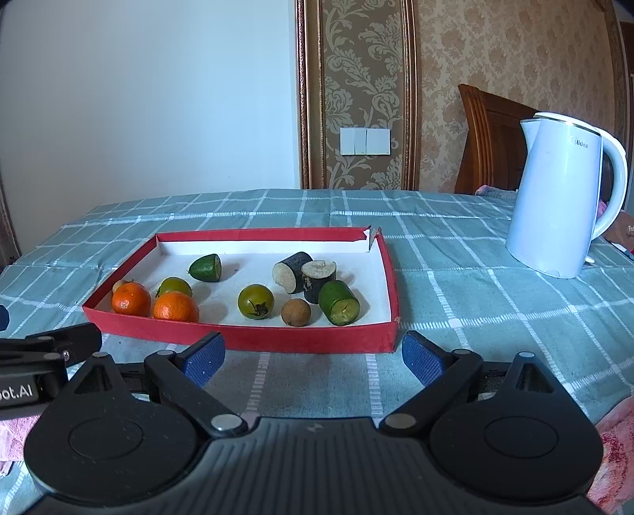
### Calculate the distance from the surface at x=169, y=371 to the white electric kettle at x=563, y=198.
0.459 meters

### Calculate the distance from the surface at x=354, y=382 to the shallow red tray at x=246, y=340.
0.092 meters

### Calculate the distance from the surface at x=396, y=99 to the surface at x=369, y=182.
0.300 meters

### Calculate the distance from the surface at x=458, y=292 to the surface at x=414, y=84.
0.835 meters

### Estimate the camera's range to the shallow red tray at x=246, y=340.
0.229 meters

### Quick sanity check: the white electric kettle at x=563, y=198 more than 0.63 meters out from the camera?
No

